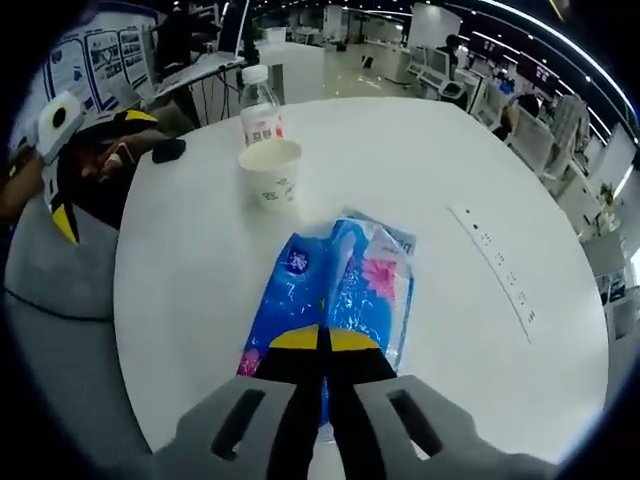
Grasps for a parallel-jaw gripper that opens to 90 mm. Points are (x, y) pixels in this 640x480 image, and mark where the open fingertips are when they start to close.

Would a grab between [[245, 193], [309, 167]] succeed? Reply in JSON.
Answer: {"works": true}

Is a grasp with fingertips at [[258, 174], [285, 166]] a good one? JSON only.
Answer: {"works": false, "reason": "too_narrow"}

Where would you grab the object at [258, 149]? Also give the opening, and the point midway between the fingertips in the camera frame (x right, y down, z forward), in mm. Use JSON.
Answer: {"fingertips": [[239, 178], [306, 166]], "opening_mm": 90, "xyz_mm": [-67, -84, 260]}

